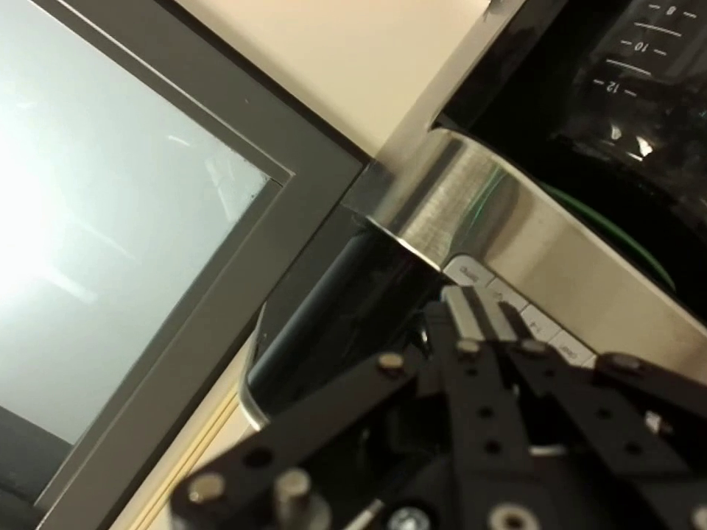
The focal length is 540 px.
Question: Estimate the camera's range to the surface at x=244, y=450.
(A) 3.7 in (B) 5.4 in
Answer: A

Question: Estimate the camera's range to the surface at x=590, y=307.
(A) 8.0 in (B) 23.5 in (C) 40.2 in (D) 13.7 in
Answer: A

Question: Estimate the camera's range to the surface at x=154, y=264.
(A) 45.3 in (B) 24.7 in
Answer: B

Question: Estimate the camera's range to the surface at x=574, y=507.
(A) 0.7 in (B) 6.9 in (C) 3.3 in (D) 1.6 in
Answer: C

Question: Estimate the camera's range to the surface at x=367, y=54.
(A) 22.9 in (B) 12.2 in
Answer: A

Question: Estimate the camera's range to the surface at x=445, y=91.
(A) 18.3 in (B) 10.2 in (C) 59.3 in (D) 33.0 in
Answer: B

